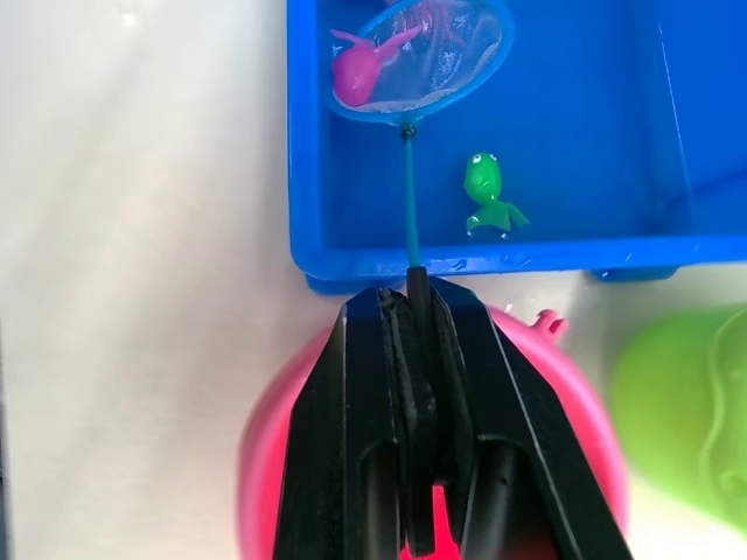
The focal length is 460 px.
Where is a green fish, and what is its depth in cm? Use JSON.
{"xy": [483, 183], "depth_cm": 21.1}
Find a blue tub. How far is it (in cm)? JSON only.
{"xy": [632, 210], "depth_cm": 23.0}
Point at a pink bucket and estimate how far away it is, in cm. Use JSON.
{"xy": [611, 478], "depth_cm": 14.8}
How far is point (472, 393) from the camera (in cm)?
5.9
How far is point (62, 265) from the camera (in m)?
0.224
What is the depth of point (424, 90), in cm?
17.3
